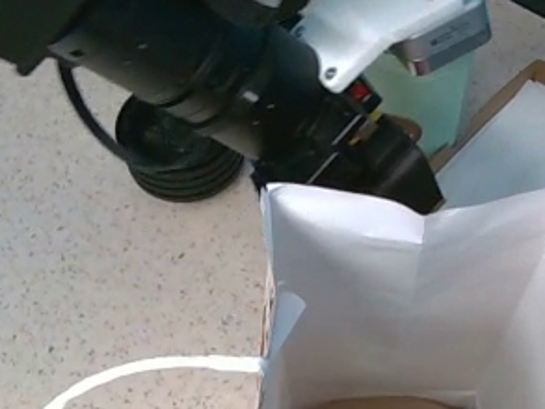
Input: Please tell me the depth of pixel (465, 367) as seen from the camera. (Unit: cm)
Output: It's roughly 37.6 cm from the lens.
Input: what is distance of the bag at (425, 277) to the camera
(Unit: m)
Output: Its depth is about 0.274 m.
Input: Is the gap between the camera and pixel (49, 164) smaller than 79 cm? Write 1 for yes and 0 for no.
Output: 1
